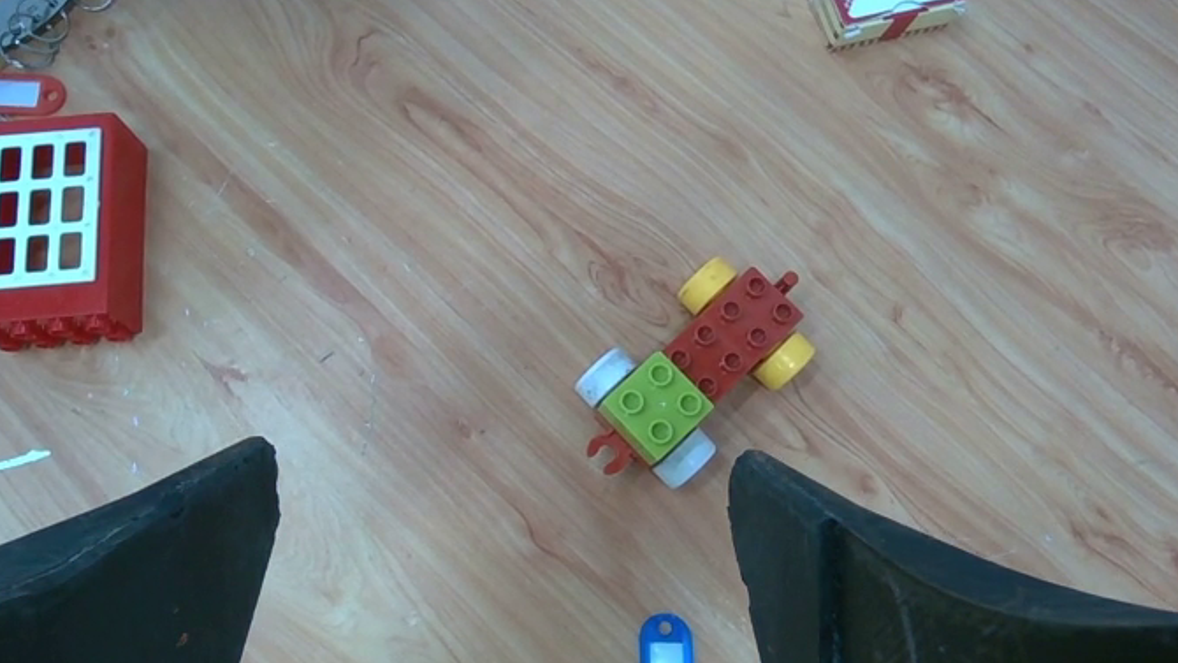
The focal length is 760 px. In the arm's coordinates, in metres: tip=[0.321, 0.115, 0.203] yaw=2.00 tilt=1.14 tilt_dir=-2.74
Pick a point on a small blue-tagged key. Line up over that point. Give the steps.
Small blue-tagged key: at (667, 651)
Where the gripper would land: (500, 522)
Error right in the image ≈ 0.071 m
Error up in the image ≈ -0.054 m
Image right, in the arm's axes = (cos(yaw), sin(yaw)) = (cos(2.00), sin(2.00)) = (-0.416, 0.909)
Image up, in the arm's axes = (-sin(yaw), cos(yaw)) = (-0.909, -0.416)
Move = error right × image right + error up × image up = 0.071 × (-0.416, 0.909) + (-0.054) × (-0.909, -0.416) = (0.020, 0.087) m
Target = tip + move = (0.321, 0.115) + (0.020, 0.087) = (0.341, 0.202) m
Length of the move = √(0.020² + 0.087²) = 0.089 m
Lined up before the move (within 0.02 m)? 0.089 ≥ 0.02, so no
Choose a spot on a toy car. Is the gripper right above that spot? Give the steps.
Toy car: at (651, 396)
Where the gripper would land: (500, 522)
Error right in the image ≈ 0.059 m
Error up in the image ≈ 0.045 m
Image right, in the arm's axes = (cos(yaw), sin(yaw)) = (cos(2.00), sin(2.00)) = (-0.416, 0.909)
Image up, in the arm's axes = (-sin(yaw), cos(yaw)) = (-0.909, -0.416)
Move = error right × image right + error up × image up = 0.059 × (-0.416, 0.909) + 0.045 × (-0.909, -0.416) = (-0.065, 0.035) m
Target = tip + move = (0.321, 0.115) + (-0.065, 0.035) = (0.256, 0.150) m
Length of the move = √((-0.065)² + 0.035²) = 0.074 m
Lined up (within 0.02 m)? 0.074 ≥ 0.02, so no
